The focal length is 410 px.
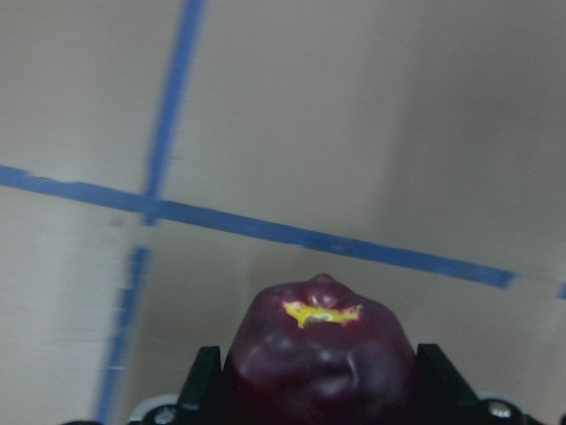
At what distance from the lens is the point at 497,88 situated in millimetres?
217

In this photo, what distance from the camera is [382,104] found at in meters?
0.215

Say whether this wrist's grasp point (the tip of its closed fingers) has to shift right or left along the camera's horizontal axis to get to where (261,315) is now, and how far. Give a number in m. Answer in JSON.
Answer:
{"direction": "left", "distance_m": 0.020}

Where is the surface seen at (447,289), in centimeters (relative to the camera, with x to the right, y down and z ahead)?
(9.2, 4.2, 23.1)

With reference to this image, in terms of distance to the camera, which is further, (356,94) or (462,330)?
(462,330)

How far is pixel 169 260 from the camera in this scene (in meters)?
0.219

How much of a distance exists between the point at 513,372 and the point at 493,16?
0.200 m

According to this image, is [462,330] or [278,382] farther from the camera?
[462,330]

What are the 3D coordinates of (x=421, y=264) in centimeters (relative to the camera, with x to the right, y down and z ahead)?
(7.6, 2.8, 22.8)

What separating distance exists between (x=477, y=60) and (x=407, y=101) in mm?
42

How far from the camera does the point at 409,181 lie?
0.221 meters

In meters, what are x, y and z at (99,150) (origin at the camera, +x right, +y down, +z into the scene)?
(-0.095, -0.032, 0.210)

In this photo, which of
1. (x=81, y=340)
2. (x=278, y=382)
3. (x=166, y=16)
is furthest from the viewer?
(x=81, y=340)

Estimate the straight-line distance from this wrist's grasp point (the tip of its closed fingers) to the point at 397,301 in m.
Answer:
0.087

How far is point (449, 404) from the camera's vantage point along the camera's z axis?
0.380 feet

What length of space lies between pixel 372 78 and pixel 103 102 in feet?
0.452

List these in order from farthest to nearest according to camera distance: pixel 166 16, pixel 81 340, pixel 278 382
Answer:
pixel 81 340 → pixel 166 16 → pixel 278 382

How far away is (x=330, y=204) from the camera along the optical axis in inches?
8.68

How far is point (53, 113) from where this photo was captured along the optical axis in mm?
206

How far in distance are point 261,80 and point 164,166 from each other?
6.6cm

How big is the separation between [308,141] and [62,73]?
127 mm

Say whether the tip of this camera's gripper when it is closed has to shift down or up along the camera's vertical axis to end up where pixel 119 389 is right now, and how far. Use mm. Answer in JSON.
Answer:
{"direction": "down", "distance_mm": 40}

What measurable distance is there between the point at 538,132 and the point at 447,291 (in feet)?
0.326

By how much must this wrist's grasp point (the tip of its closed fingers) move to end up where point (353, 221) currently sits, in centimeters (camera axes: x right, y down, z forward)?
(2.4, -5.3, 6.2)

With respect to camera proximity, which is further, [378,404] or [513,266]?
[513,266]

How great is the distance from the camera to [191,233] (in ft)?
0.716

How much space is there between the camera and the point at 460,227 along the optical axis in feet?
0.743
